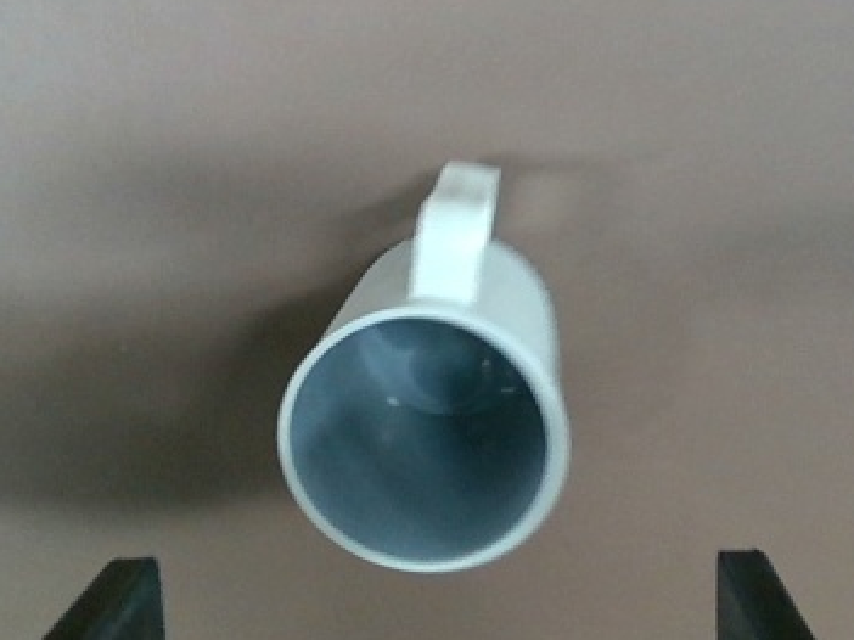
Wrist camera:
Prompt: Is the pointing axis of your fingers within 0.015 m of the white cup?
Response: No

